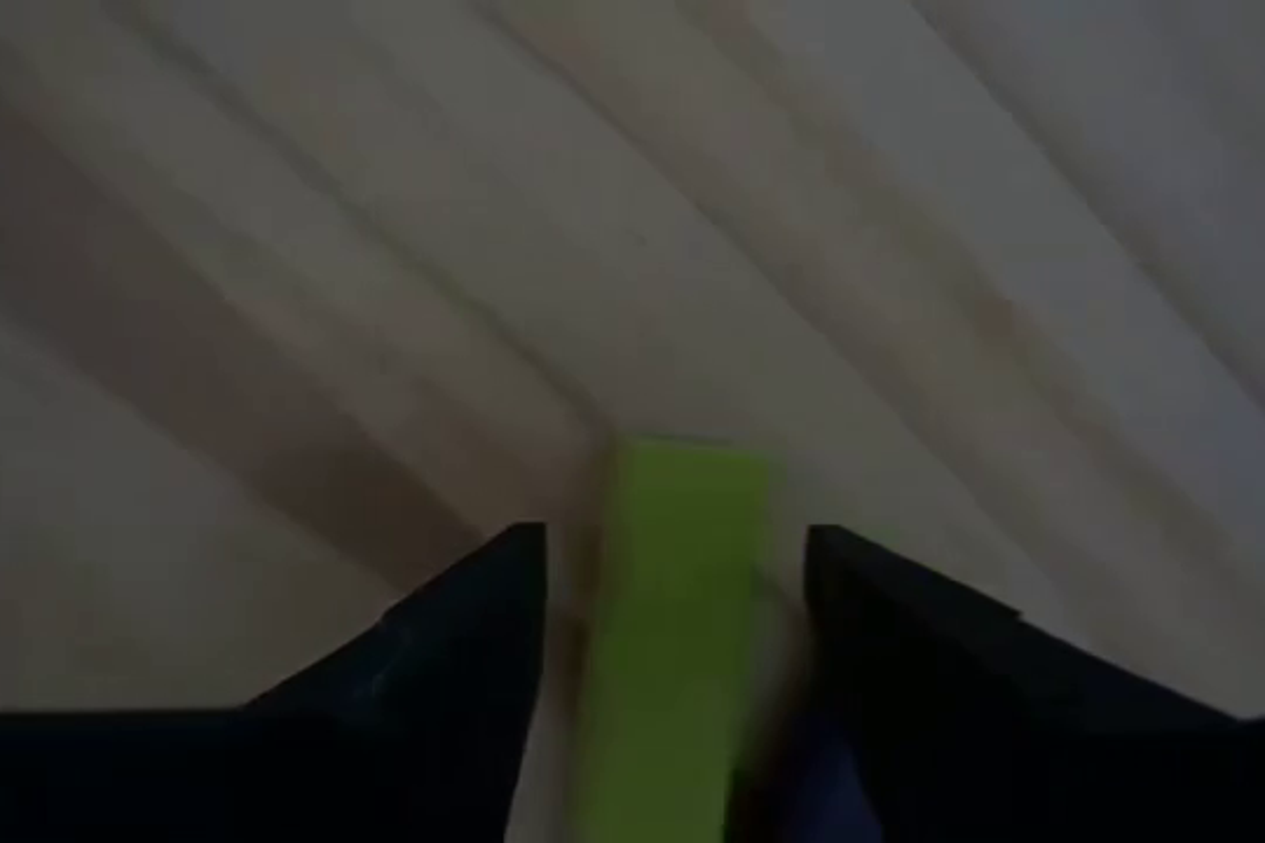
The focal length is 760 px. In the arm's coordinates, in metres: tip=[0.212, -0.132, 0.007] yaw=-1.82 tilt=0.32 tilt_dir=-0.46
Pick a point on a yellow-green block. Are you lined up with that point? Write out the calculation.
Yellow-green block: at (680, 614)
Where the gripper would land: (671, 548)
Gap right in the picture ≈ 0.001 m
Gap up in the picture ≈ -0.010 m
Picture right, in the arm's axes = (cos(yaw), sin(yaw)) = (cos(-1.82), sin(-1.82)) = (-0.247, -0.969)
Picture up, in the arm's axes = (-sin(yaw), cos(yaw)) = (0.969, -0.247)
Move = gap right × picture right + gap up × picture up = 0.001 × (-0.247, -0.969) + (-0.010) × (0.969, -0.247) = (-0.010, 0.002) m
New position = tip + move = (0.212, -0.132) + (-0.010, 0.002) = (0.202, -0.130) m
Length of the move = √((-0.010)² + 0.002²) = 0.010 m
Lined up (within 0.02 m)? 0.010 < 0.02, so yes
